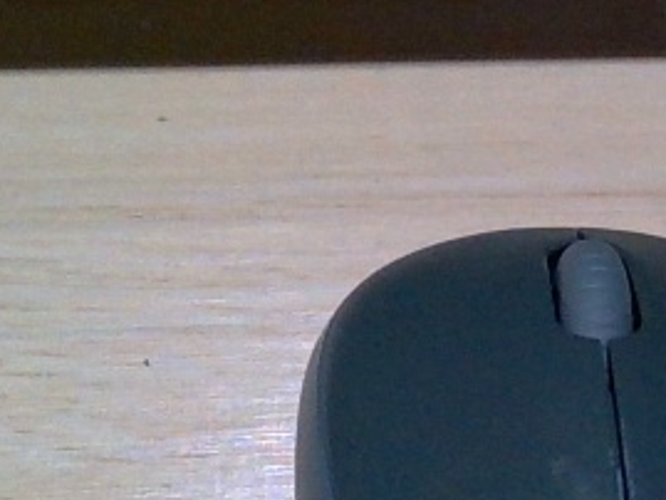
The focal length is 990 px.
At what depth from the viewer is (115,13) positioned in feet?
0.52

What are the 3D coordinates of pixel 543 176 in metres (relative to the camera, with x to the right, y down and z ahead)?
(0.030, -0.010, 0.138)

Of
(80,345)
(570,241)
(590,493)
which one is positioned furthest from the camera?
(80,345)

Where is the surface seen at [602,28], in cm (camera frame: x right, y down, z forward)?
(4.2, -3.4, 15.3)

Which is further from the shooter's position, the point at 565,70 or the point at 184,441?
the point at 565,70

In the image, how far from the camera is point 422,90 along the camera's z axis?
0.15 meters

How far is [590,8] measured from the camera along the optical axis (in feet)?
0.51

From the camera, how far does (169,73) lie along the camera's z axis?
0.15m

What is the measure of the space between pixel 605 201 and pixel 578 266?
0.04 metres

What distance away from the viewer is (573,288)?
9.2 cm

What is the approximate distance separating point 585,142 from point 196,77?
0.06 meters

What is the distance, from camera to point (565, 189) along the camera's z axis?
136 millimetres

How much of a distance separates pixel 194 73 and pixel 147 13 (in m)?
0.01

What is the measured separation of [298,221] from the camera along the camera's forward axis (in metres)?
0.14

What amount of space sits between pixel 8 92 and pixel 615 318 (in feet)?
0.33

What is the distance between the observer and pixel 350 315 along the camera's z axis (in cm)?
9.8

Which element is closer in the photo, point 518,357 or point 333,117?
point 518,357

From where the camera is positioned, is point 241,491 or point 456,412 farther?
point 241,491

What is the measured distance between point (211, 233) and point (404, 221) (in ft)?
0.08

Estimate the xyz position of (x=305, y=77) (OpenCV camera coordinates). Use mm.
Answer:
(-3, -25, 150)

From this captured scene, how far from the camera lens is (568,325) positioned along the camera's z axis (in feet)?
0.29

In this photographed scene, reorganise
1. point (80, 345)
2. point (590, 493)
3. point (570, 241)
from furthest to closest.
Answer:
point (80, 345)
point (570, 241)
point (590, 493)

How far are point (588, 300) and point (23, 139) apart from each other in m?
0.09
